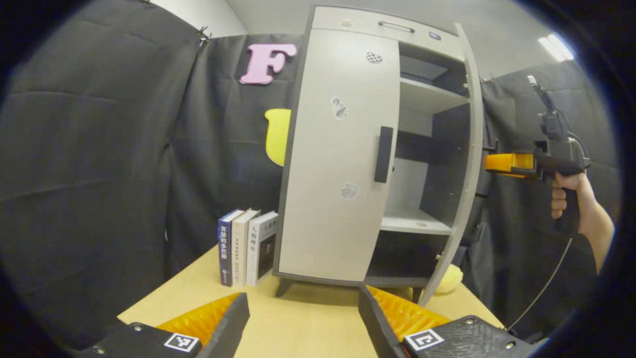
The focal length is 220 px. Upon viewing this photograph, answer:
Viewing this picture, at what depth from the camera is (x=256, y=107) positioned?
3.334 feet

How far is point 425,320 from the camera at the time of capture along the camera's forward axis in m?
0.087

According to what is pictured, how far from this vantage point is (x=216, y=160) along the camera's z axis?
102.3 cm

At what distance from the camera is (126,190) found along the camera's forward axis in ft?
2.115

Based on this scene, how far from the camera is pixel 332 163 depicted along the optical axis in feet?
1.776

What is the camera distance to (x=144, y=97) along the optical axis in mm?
667

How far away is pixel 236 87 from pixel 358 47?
756 millimetres

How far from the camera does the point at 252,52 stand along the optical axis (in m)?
0.994

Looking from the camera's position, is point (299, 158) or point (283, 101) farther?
point (283, 101)

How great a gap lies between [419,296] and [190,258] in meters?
1.226

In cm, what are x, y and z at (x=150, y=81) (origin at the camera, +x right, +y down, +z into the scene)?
(-78.3, -55.3, 67.7)

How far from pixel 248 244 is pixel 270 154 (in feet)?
1.750

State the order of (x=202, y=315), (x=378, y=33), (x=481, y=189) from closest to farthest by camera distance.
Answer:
(x=202, y=315)
(x=378, y=33)
(x=481, y=189)

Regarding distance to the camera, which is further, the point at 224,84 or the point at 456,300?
the point at 224,84

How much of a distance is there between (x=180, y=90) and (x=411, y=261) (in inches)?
56.67

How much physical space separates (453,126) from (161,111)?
1267mm

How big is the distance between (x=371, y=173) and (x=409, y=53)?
0.495m

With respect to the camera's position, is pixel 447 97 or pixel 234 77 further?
pixel 234 77

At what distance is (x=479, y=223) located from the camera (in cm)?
83.0

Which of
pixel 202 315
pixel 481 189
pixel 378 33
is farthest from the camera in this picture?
pixel 481 189

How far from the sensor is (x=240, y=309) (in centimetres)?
11.7

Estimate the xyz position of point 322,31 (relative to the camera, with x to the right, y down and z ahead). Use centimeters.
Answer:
(2.6, -51.3, 50.1)

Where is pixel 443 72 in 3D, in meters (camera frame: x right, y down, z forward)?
(0.478, -0.456, 0.603)
